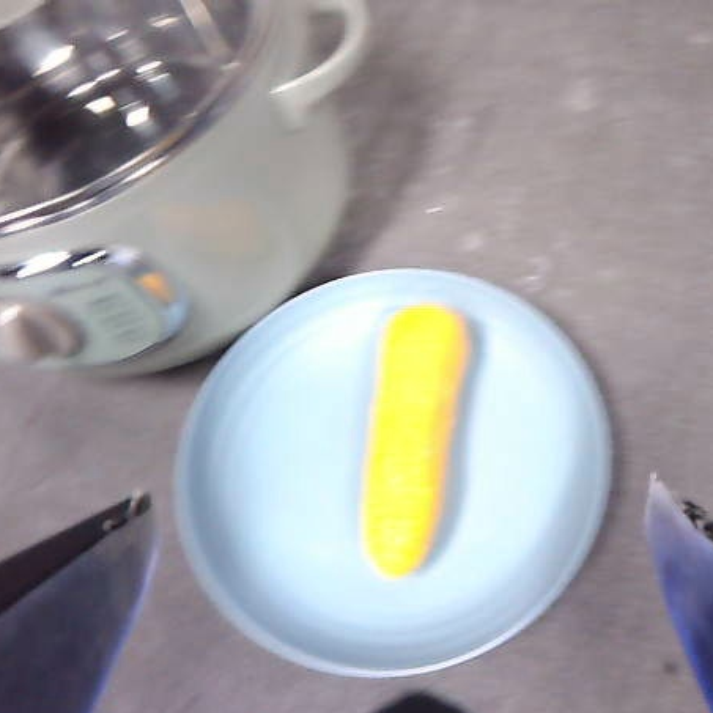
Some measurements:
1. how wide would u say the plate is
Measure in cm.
20.1
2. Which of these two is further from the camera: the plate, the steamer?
plate
